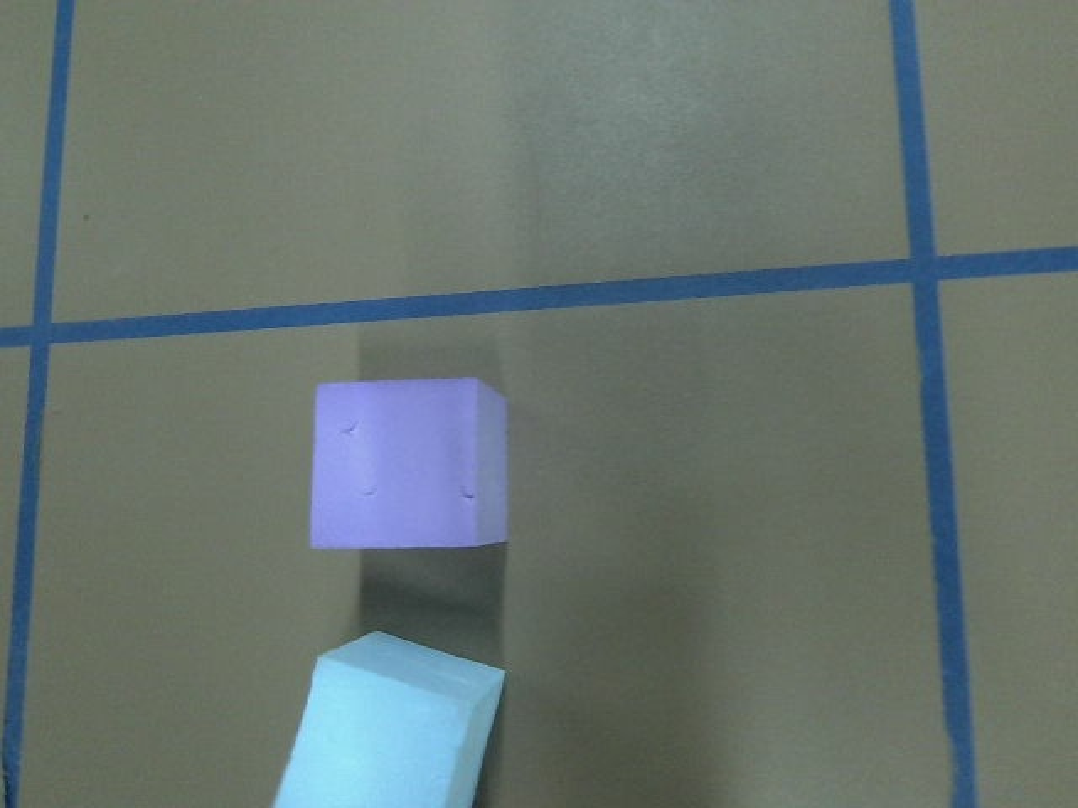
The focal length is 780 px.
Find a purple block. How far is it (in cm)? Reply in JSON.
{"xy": [408, 463], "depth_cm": 27.7}
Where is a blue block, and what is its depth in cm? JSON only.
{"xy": [391, 724], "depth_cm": 26.5}
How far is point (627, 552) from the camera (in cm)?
32.1
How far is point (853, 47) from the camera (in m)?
0.333
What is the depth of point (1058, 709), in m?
0.291
